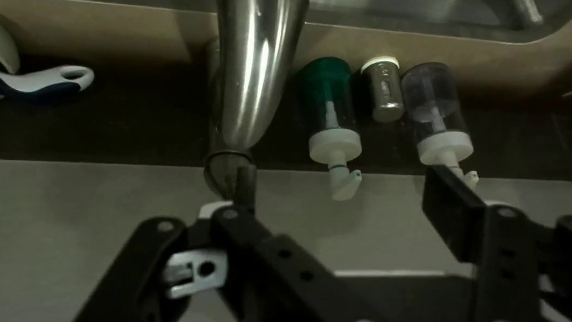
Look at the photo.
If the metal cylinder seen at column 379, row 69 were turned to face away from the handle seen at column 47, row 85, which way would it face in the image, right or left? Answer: right
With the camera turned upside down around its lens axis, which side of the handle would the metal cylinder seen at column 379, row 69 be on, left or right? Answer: left
